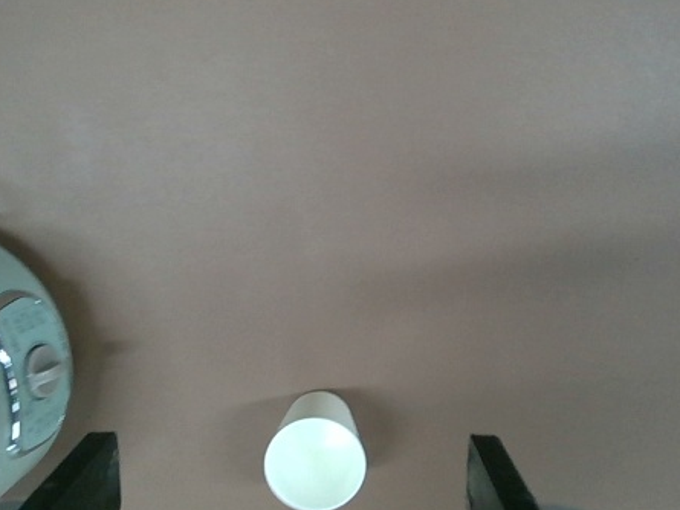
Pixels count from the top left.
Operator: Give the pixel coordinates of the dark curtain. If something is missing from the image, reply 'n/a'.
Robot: n/a
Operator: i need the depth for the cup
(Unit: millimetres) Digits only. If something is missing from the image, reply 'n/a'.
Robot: 450
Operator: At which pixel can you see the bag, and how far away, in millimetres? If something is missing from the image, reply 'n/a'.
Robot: n/a
